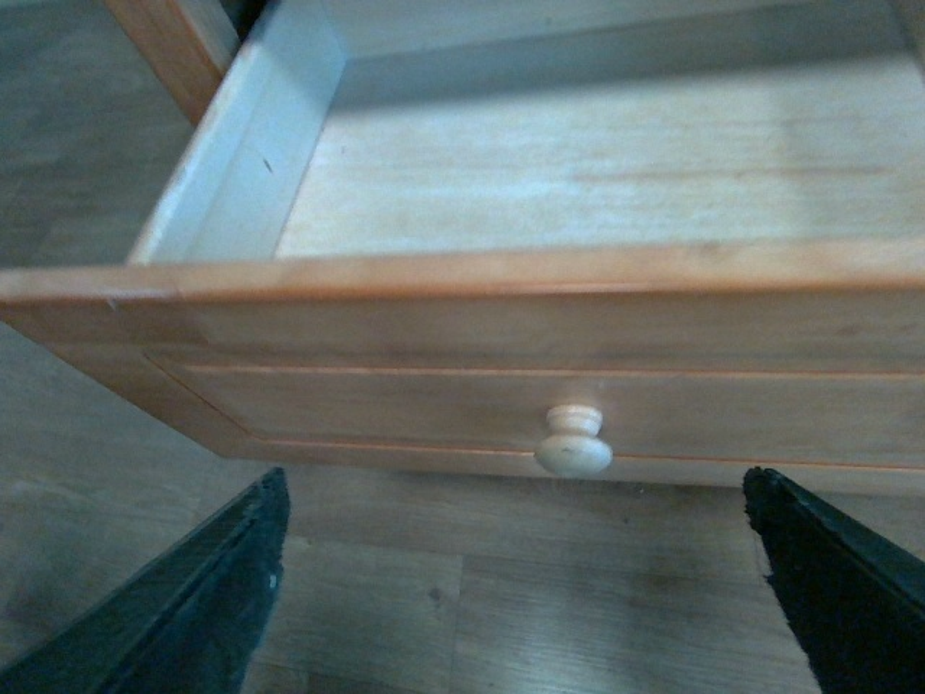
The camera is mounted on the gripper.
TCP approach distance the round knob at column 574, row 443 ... 2.5 in
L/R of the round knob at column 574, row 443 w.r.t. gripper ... right
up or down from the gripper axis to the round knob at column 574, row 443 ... down
